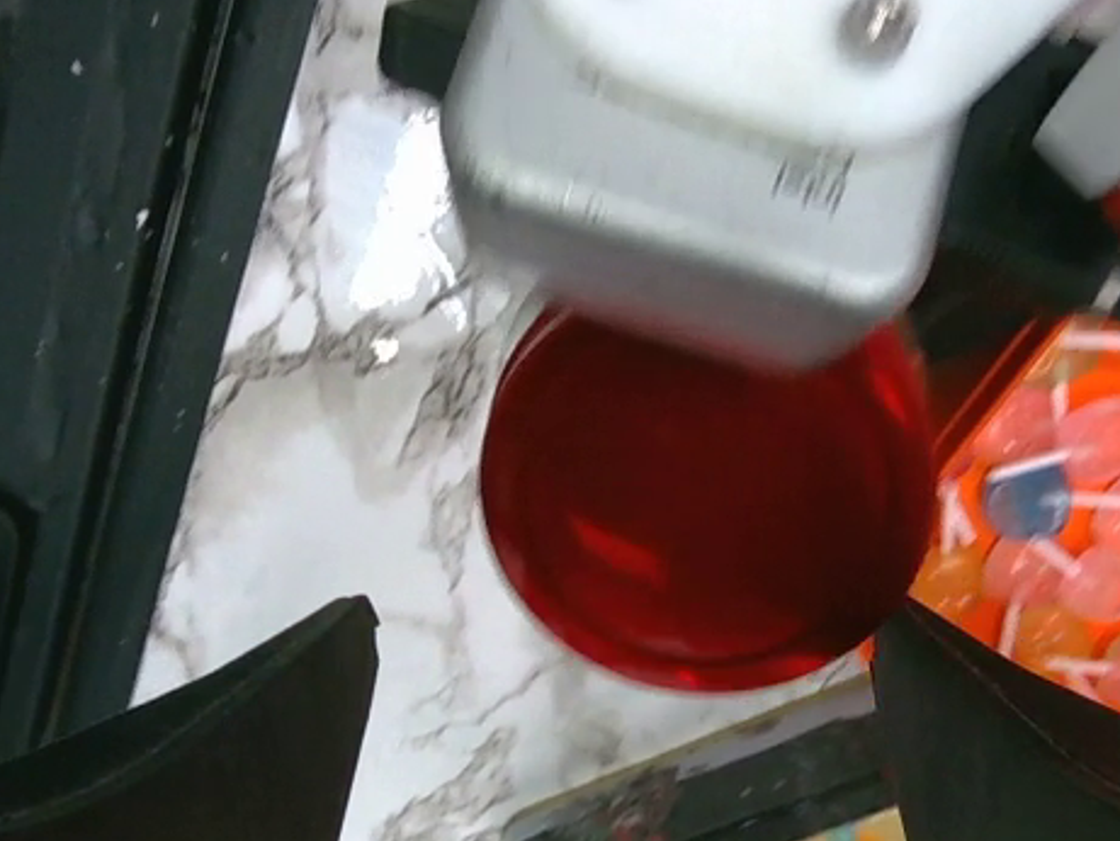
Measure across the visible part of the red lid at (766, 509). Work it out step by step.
Real size: about 5.9 cm
Opposite edges: (482, 493), (928, 519)
Size in pixels = sqrt((928 - 482)^2 + (519 - 493)^2) = 447 px
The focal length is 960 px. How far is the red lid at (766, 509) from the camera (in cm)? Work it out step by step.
Depth = focal length * real size / size in pixels = 960 * 5.9 / 447 = 12.7 cm
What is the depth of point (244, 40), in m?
0.231
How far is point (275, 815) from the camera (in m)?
0.111
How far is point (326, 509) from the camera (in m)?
0.275
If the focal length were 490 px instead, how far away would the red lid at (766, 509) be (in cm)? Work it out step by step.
Depth = focal length * real size / size in pixels = 490 * 5.9 / 447 = 6.5 cm
